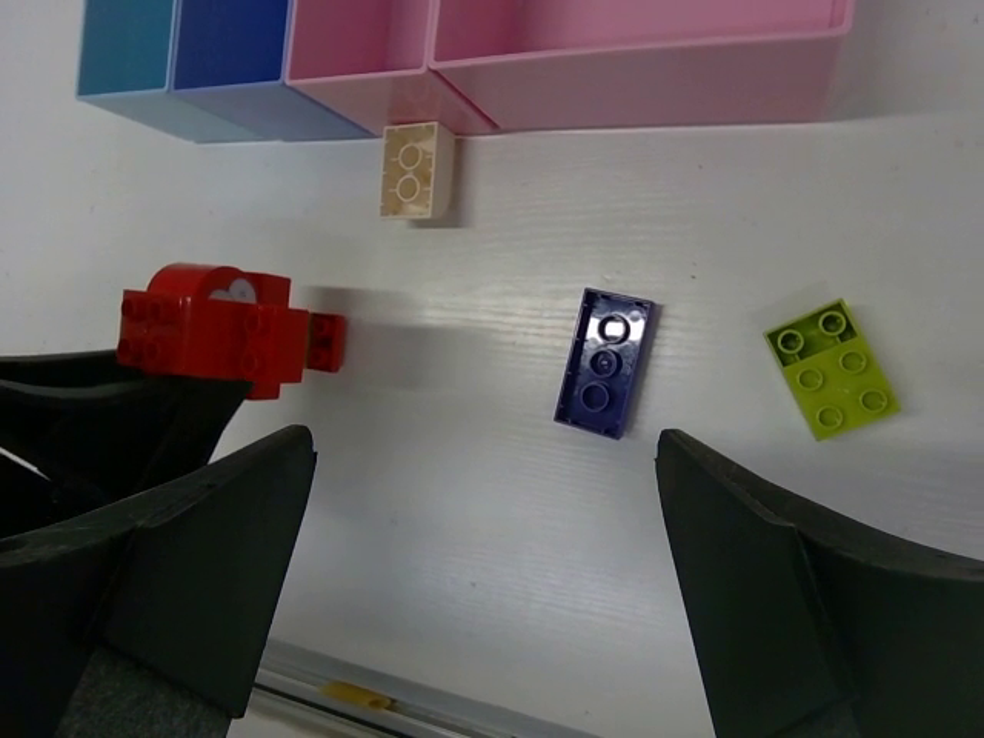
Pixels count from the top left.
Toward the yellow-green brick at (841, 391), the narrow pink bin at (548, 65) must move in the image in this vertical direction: down.
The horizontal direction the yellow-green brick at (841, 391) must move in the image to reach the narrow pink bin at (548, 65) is left.
